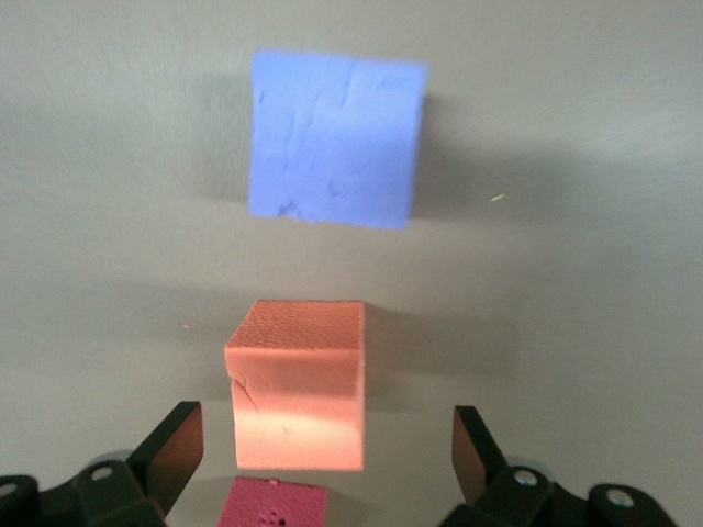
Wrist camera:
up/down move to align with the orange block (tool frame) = up 2.2 cm
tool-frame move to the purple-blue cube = right 0.4 cm; up 11.7 cm; forward 0.3 cm
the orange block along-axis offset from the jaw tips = 2.0 cm
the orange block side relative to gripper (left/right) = left
